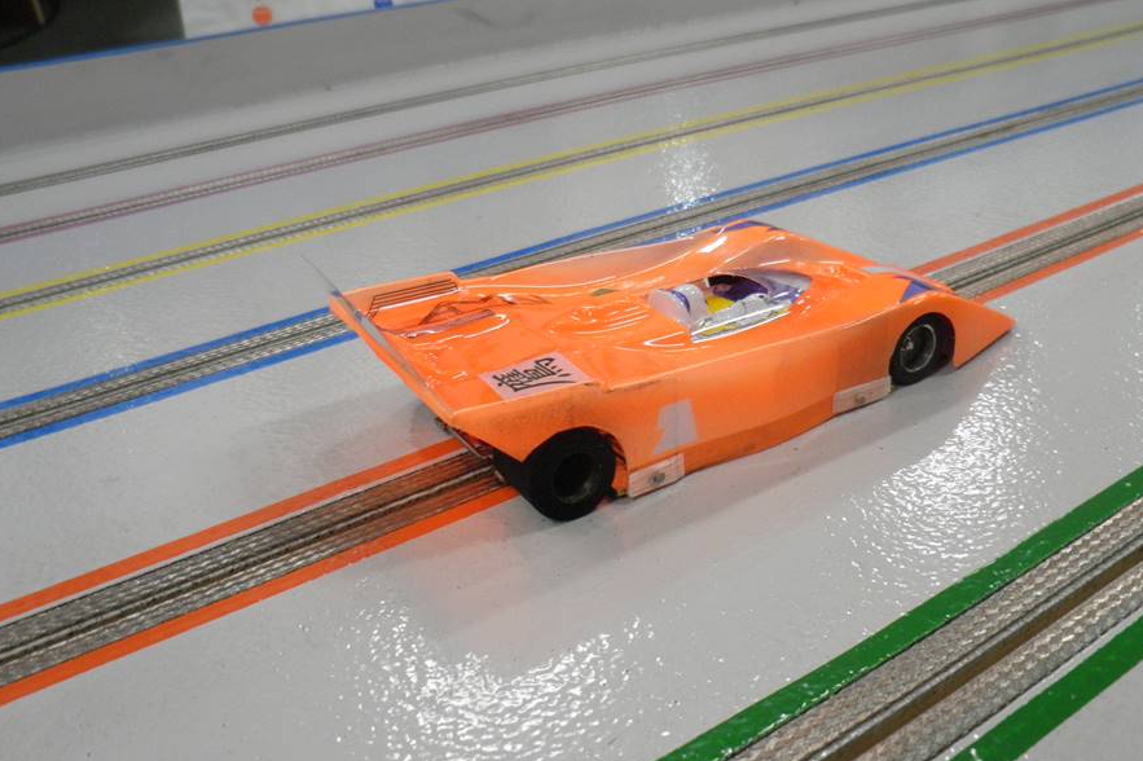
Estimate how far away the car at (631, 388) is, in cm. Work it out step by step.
Edges: (432, 415), (1006, 315)
True size ≈ 15.7 cm
Size in the image = √((1006 − 432)² + (415 − 315)²) = 583 px
Focal length ≈ 1070 px
Depth = focal length × true size / size in the image = 1070 × 15.7 / 583 = 28.8 cm
